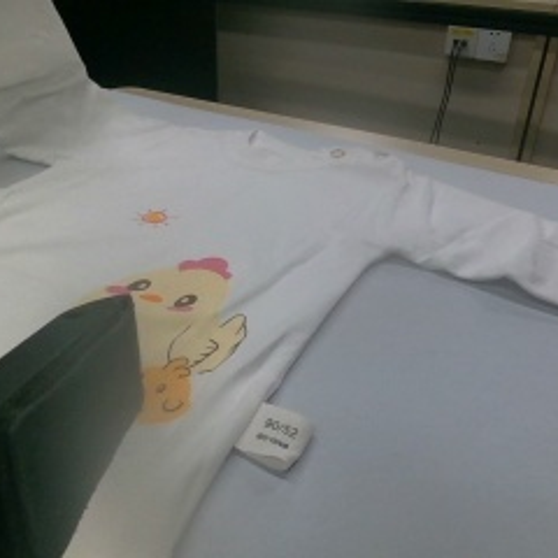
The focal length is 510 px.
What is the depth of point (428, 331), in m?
0.24
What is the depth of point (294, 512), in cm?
16.2
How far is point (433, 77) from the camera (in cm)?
144.2
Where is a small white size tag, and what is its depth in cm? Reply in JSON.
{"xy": [275, 440], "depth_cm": 18.1}
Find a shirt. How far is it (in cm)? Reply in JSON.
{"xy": [224, 219], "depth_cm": 32.8}
